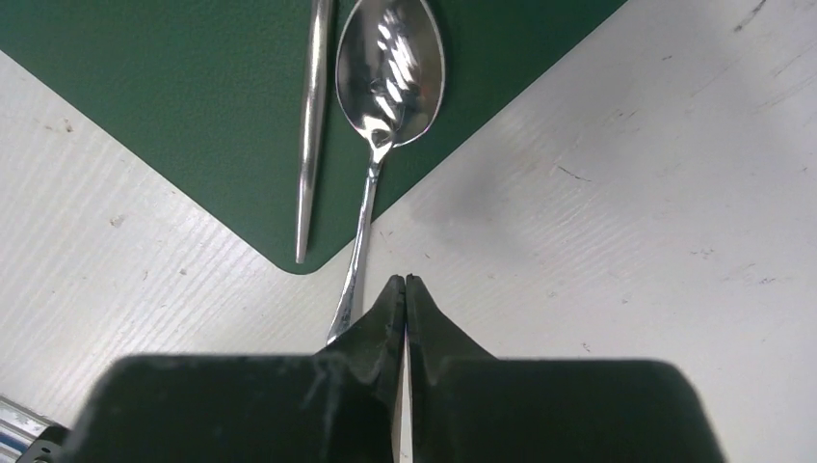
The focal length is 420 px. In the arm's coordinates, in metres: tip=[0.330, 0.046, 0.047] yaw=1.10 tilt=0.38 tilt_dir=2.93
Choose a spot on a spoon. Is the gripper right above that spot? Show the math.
Spoon: pixel (389, 65)
Going straight down, the gripper lands at: (413, 238)
Error right in the picture ≈ -0.007 m
Error up in the picture ≈ 0.071 m
Picture right, in the arm's axes = (cos(yaw), sin(yaw)) = (cos(1.10), sin(1.10)) = (0.454, 0.891)
Picture up, in the arm's axes = (-sin(yaw), cos(yaw)) = (-0.891, 0.454)
Move = error right × picture right + error up × picture up = -0.007 × (0.454, 0.891) + 0.071 × (-0.891, 0.454) = (-0.066, 0.026) m
New position = tip + move = (0.330, 0.046) + (-0.066, 0.026) = (0.264, 0.072) m
Length of the move = √((-0.066)² + 0.026²) = 0.071 m
Lined up (within 0.02 m)? 0.071 ≥ 0.02, so no
